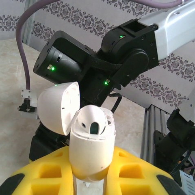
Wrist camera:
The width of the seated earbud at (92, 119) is 0.014 metres.
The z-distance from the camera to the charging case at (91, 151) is 0.064 metres.
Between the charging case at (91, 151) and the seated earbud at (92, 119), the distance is 0.013 metres.
